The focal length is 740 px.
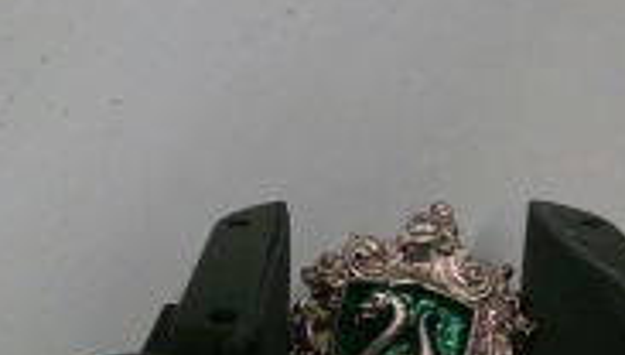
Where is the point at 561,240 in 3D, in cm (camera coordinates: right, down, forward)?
(3.1, 0.8, 9.0)

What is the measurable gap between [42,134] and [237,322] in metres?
0.073

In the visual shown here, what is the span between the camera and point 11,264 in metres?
0.121

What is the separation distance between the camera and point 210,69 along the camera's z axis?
0.142 m

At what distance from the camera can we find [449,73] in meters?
0.139

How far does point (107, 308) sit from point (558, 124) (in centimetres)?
8.3

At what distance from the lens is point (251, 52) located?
0.144 metres

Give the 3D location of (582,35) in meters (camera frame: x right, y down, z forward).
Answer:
(0.052, -0.027, 0.143)

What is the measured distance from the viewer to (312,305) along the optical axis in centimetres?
9.3

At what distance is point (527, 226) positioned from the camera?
0.323ft

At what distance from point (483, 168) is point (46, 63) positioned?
0.274 feet

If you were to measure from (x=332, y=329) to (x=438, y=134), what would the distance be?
52 millimetres

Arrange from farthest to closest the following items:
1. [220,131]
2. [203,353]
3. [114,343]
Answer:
1. [220,131]
2. [114,343]
3. [203,353]

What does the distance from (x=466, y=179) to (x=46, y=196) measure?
71 millimetres

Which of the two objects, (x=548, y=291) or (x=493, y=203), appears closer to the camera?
(x=548, y=291)

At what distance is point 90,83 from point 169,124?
18 millimetres

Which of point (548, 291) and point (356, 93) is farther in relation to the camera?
point (356, 93)

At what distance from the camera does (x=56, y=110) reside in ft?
0.454

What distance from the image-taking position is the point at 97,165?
13.1cm

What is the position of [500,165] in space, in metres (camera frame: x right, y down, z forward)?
(0.032, -0.002, 0.127)

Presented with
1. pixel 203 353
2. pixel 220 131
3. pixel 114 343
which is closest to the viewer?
pixel 203 353

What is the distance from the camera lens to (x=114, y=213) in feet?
0.412

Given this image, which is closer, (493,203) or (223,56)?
(493,203)
